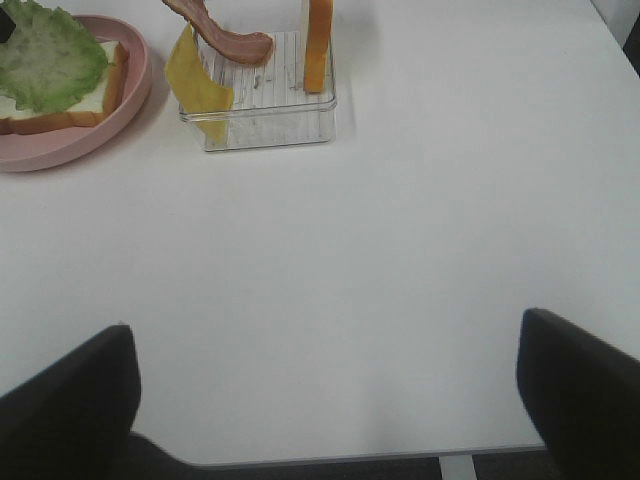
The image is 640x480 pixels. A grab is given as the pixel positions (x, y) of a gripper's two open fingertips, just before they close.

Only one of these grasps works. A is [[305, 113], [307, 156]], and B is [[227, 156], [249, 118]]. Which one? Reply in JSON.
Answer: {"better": "B", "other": "off_balance"}

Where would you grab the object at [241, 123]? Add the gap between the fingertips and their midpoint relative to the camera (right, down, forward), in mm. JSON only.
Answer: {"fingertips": [[158, 77], [215, 77]], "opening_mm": 50, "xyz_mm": [-112, -123, 425]}

